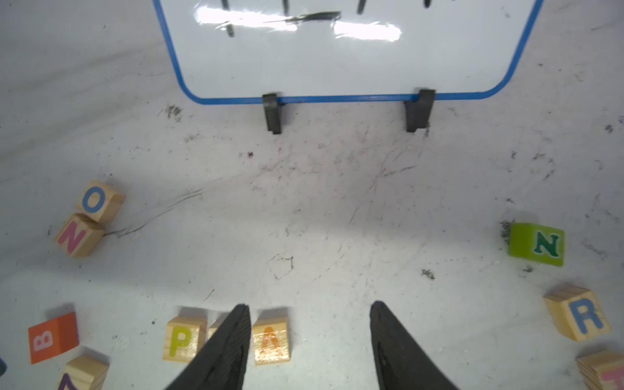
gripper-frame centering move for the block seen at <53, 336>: Left 9 inches, then down 4 inches
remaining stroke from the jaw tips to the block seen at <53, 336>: 2 inches
